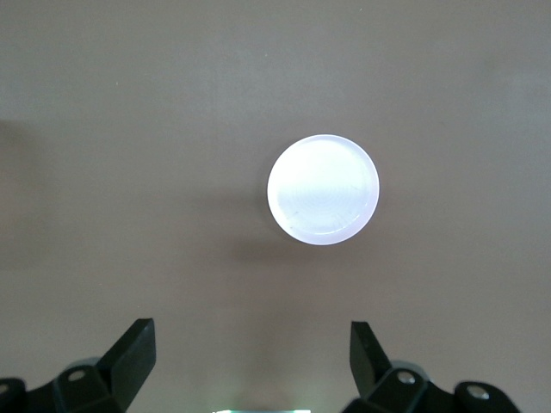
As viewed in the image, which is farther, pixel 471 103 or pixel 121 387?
pixel 471 103

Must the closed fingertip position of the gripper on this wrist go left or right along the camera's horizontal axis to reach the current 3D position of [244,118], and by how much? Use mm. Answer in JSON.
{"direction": "left", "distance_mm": 44}

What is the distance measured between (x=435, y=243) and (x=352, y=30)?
384 millimetres

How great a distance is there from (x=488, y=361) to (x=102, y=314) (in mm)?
740

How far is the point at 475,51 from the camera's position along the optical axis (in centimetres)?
52.5

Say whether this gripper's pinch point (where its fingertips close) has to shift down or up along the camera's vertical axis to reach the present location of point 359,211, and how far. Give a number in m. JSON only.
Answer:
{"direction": "up", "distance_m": 0.054}

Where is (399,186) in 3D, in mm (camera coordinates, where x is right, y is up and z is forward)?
(207, 37, 568)

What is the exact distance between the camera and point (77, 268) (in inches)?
23.24

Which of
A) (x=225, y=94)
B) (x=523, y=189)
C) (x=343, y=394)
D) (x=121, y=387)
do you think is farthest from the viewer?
(x=343, y=394)

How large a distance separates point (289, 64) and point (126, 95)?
0.870 feet

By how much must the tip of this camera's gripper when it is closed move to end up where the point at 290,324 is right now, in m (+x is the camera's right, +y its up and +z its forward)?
(0.035, -0.158, 0.456)

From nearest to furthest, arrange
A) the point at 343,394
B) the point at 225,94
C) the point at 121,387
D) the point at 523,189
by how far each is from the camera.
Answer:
1. the point at 121,387
2. the point at 225,94
3. the point at 523,189
4. the point at 343,394

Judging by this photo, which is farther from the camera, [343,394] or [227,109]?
[343,394]

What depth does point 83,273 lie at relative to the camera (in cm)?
59.2

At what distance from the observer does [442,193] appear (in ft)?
1.877

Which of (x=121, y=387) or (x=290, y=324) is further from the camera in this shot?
(x=290, y=324)

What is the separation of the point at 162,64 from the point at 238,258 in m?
0.344

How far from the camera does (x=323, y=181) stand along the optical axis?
1.842ft

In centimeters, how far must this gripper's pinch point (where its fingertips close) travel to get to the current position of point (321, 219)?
42.1

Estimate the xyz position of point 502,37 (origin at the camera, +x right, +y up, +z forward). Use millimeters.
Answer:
(355, 269, 521)

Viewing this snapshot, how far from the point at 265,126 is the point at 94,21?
0.307 meters

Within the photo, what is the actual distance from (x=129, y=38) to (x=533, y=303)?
2.763 ft

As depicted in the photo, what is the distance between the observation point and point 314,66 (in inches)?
20.71

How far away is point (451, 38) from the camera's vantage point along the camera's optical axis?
52.0 centimetres

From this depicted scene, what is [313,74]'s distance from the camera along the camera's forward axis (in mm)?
528

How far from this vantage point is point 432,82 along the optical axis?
53.4 cm

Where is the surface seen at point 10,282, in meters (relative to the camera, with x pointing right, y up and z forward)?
(-0.480, -0.135, 0.593)
